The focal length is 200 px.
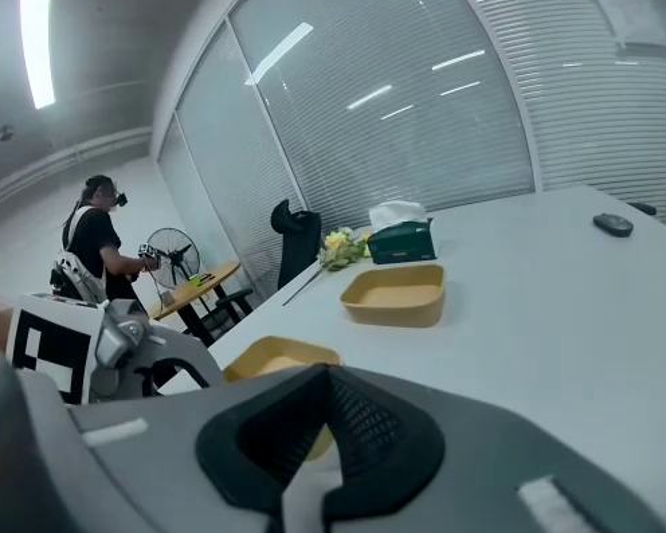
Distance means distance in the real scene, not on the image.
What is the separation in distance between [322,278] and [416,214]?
298 mm

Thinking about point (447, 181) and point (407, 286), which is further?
point (447, 181)

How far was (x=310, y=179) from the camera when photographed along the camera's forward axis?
3.367 ft

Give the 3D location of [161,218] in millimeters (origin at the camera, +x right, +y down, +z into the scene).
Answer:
(-2232, -634, 2127)

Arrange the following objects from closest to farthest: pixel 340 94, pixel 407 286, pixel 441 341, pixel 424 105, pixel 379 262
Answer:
1. pixel 441 341
2. pixel 407 286
3. pixel 379 262
4. pixel 424 105
5. pixel 340 94

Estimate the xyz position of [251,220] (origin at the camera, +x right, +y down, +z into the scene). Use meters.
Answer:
(-0.618, -0.349, 1.457)

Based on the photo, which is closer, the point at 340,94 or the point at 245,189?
the point at 340,94

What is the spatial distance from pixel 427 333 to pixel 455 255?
0.755ft

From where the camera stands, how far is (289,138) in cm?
96.6

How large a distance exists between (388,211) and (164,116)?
2620 mm

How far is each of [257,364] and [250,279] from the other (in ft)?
5.86

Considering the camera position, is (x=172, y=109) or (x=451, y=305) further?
(x=172, y=109)

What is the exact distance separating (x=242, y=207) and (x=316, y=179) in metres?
0.75

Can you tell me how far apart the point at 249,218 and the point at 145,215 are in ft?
6.10

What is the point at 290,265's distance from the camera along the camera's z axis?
109.7 centimetres

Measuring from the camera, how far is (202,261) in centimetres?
248.0

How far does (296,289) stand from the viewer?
56.5 centimetres

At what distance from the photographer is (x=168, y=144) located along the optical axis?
65.56 inches

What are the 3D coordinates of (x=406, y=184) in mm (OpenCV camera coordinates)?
(309, -344, 792)

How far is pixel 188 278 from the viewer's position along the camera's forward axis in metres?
2.24

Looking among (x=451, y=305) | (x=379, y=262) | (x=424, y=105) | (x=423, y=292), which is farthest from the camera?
(x=424, y=105)

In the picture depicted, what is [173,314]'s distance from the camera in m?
2.31

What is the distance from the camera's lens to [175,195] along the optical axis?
2.08 meters
